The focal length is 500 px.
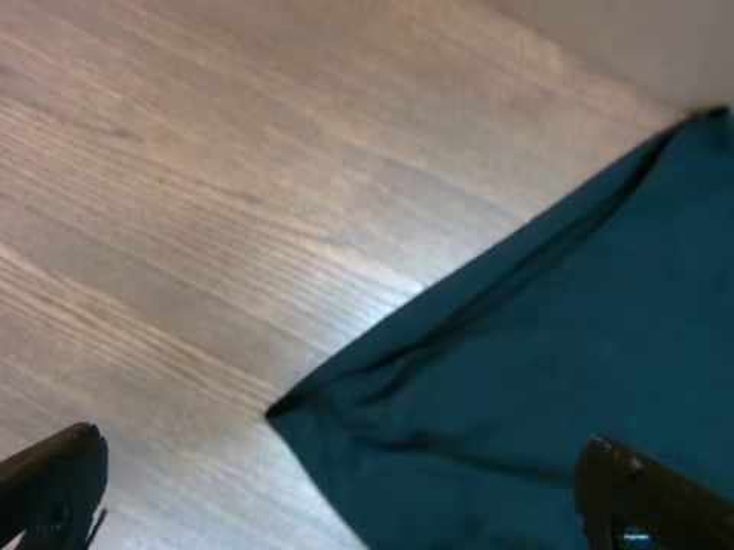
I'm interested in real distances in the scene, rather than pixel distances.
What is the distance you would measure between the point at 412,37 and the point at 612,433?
368 mm

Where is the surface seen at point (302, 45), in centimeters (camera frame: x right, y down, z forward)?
(-5.5, -19.2, 41.1)

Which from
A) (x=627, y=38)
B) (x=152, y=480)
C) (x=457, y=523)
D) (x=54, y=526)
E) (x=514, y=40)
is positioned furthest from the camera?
(x=514, y=40)

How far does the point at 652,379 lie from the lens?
0.419 m

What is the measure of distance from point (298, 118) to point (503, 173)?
17.7cm

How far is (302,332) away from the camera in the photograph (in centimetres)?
37.8

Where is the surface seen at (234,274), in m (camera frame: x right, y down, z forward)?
(-0.101, -0.001, 0.376)

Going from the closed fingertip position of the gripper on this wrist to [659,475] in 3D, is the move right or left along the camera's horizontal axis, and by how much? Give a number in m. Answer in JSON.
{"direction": "right", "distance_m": 0.049}

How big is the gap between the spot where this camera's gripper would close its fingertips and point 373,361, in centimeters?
29.0

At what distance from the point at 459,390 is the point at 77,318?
0.293 m

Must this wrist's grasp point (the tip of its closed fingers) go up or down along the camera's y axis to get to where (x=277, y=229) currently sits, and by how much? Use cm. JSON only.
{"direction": "up", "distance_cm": 6.9}

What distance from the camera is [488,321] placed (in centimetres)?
40.3

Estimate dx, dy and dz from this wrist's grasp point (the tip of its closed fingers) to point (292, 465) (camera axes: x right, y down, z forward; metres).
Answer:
(-0.050, 0.107, 0.269)

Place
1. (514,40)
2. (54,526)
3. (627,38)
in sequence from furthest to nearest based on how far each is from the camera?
(514,40) > (627,38) > (54,526)

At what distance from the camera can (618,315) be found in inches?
16.58

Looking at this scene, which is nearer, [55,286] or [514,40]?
[55,286]

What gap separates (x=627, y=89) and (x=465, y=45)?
6.02 inches

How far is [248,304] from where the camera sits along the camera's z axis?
37.5 centimetres

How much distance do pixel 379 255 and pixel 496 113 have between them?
0.162 metres

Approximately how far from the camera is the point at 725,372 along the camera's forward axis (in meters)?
0.430

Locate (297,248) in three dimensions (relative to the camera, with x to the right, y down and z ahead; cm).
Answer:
(-5.5, -2.1, 38.7)

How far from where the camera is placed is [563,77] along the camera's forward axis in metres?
0.445

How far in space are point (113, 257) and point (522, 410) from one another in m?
0.336

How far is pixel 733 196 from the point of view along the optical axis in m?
0.454

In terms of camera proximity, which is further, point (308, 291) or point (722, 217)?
point (722, 217)

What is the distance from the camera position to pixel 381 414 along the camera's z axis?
14.88 inches

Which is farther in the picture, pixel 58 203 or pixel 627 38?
pixel 627 38
